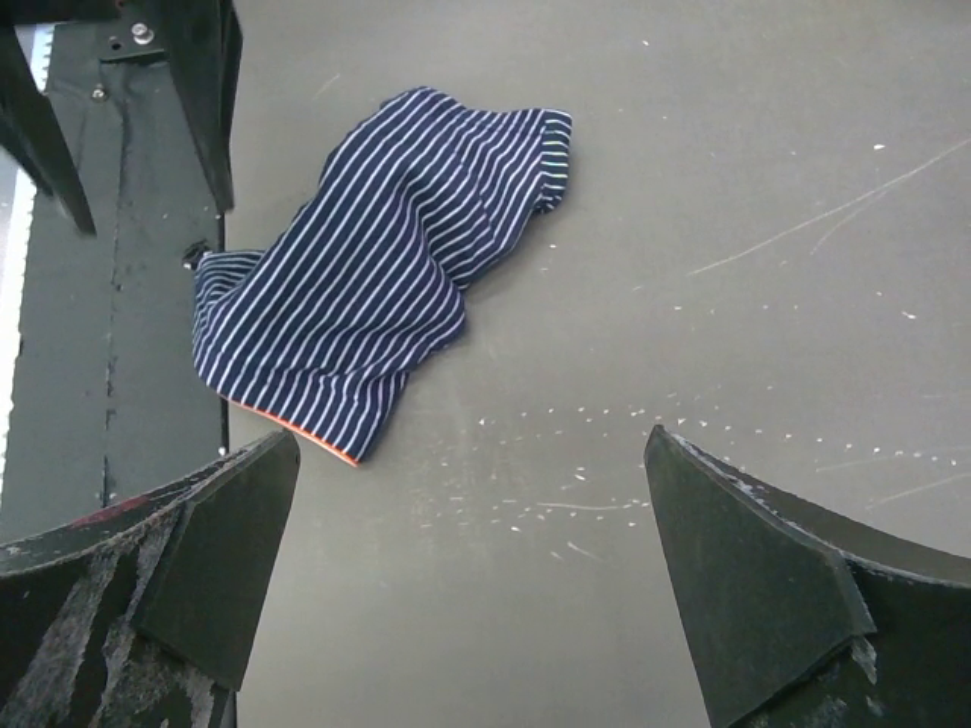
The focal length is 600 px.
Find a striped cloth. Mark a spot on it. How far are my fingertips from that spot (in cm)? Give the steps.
Where the fingertips would meet: pixel (470, 450), depth: about 14.9 cm
Striped cloth: pixel (311, 329), depth: about 29.0 cm
Forward = object depth - fingertip depth = 29.0 - 14.9 = 14.1 cm
Right of the fingertips: about -8.1 cm
Down from the fingertips: about -3.9 cm
Total distance = sqrt(forward^2 + right^2 + down^2) = sqrt(14.1^2 + (-8.1)^2 + (-3.9)^2) = 16.7 cm
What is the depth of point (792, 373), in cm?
31.2
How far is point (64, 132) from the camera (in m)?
0.381
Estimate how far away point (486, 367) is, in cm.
32.1
